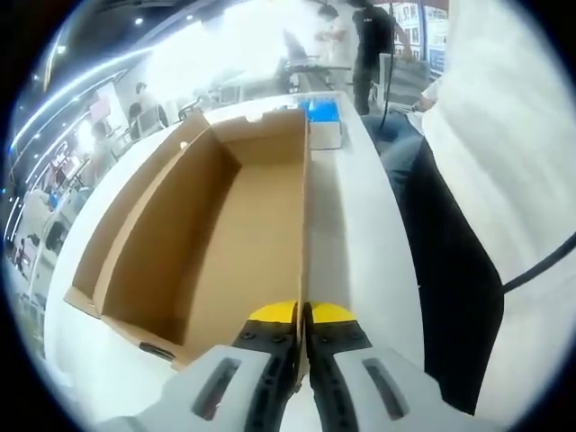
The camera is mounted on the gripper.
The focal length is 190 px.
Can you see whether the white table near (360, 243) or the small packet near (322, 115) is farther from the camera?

small packet

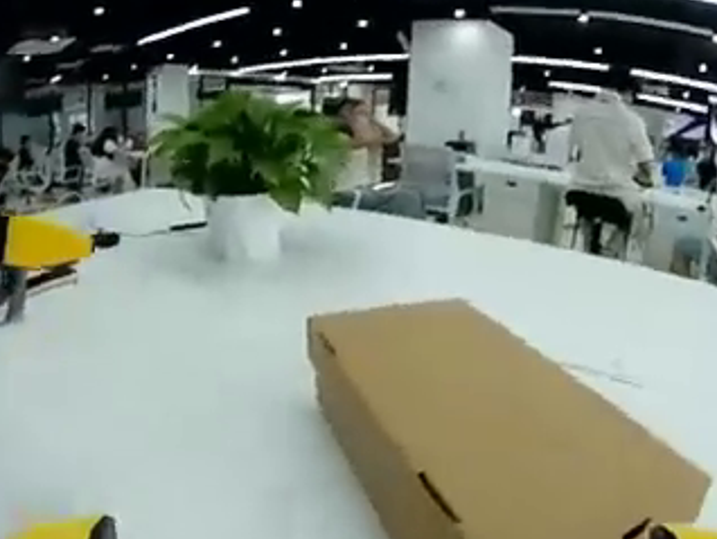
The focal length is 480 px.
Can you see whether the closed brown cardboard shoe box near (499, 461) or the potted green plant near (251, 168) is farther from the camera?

potted green plant

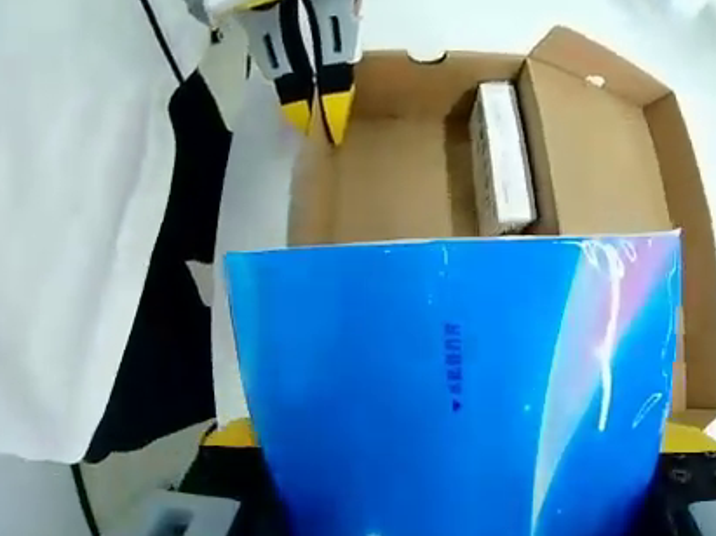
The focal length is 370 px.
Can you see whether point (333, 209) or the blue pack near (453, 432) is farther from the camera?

point (333, 209)

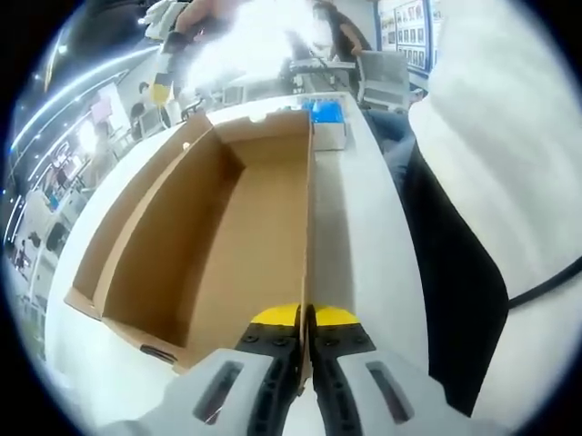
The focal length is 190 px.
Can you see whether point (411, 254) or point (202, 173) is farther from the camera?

point (202, 173)

